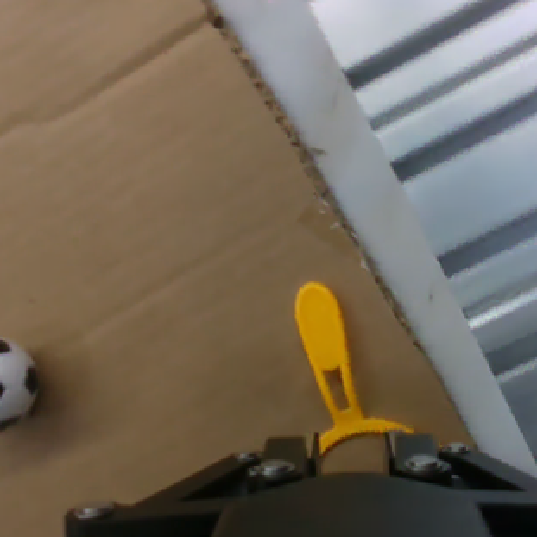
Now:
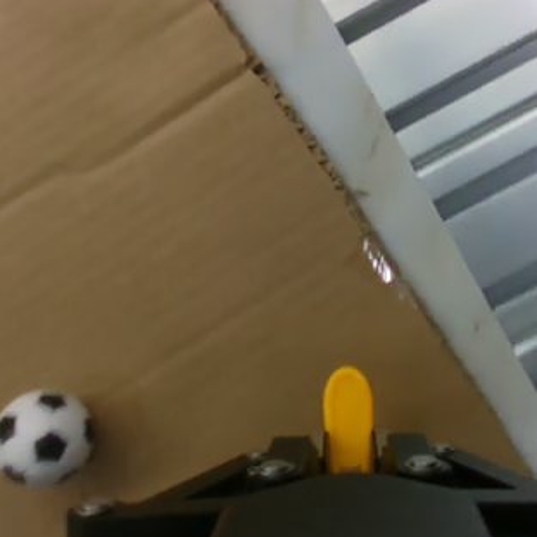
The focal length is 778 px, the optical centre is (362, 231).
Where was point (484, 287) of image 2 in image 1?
[444, 252]
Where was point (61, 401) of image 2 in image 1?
[4, 347]
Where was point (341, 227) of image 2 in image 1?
[294, 185]
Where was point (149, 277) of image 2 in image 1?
[101, 229]
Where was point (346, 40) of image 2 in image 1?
out of view
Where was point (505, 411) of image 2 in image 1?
[455, 383]
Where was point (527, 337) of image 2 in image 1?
[486, 307]
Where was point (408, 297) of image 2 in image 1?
[360, 259]
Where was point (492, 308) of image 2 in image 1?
[449, 276]
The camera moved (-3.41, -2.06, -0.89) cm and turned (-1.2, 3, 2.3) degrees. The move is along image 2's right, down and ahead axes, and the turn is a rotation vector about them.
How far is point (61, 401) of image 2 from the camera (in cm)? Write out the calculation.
In image 1: (4, 347)
Lens distortion: small
Without the rotation = (4, 347) rotated by (1.2, -3, -2.3) degrees = (-41, 349)
Parallax in x = -41 - 61 = -102 px
Pixels from centre = -41 - 362 = -403 px
Depth = (focal length · move right - pixels from centre · move ahead) / parallax = (778 · (-3.41) - (-403) · (-0.89)) / (-102) = (-2652.98 - 358.67) / (-102) = -3011.65 / (-102) = 29.5 cm
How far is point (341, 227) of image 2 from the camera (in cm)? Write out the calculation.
In image 1: (294, 185)
Lens distortion: small
Without the rotation = (294, 185) rotated by (1.2, -3, -2.3) degrees = (250, 172)
Parallax in x = 250 - 341 = -91 px
Pixels from centre = 250 - 362 = -112 px
Depth = (focal length · move right - pixels from centre · move ahead) / parallax = (778 · (-3.41) - (-112) · (-0.89)) / (-91) = (-2652.98 - 99.68) / (-91) = -2752.66 / (-91) = 30.2 cm
